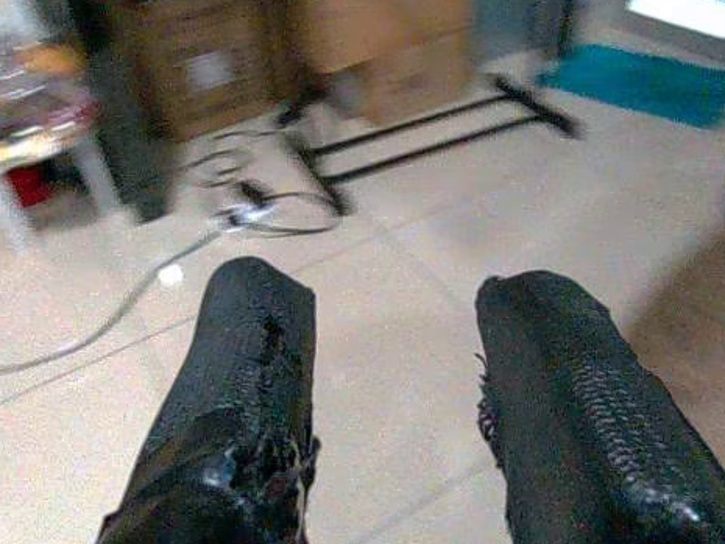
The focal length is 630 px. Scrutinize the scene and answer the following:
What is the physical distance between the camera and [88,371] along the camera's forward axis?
1.136 metres

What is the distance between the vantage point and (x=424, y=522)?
91.1cm

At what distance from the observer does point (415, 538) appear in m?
0.898

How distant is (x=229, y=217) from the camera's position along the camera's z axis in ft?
4.428

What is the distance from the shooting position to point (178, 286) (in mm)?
1273

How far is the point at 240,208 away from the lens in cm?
134.6

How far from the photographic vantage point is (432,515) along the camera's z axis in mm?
917

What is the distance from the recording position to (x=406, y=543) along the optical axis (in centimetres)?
89.6
